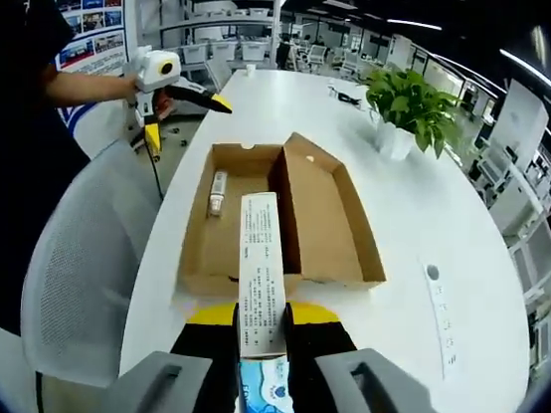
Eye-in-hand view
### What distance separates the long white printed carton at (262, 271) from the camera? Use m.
The camera sees the long white printed carton at (262, 271) at a depth of 0.121 meters.

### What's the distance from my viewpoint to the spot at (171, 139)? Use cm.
Seen from the camera, the spot at (171, 139) lies at a depth of 190.1 centimeters.

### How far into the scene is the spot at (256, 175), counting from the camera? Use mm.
Along the camera's viewing axis, the spot at (256, 175) is 492 millimeters out.

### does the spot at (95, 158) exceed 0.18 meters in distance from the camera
Yes

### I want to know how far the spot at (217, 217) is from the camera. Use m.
The camera is separated from the spot at (217, 217) by 0.402 meters.

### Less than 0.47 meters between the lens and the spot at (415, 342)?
Yes

